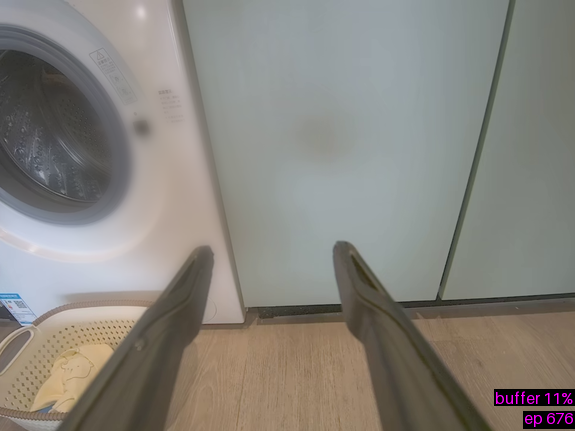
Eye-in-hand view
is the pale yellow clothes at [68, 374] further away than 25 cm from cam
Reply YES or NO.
YES
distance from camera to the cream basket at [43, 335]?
56.2 cm
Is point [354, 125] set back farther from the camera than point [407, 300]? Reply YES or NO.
NO
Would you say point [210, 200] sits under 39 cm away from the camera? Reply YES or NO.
NO
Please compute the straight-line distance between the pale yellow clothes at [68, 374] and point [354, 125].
67.1 cm
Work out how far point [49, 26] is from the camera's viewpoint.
37.5 cm
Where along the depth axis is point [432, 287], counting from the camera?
61.8 cm
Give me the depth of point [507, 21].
37.8 cm
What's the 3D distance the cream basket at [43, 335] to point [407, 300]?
76.0 cm
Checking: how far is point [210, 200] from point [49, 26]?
33.3 cm
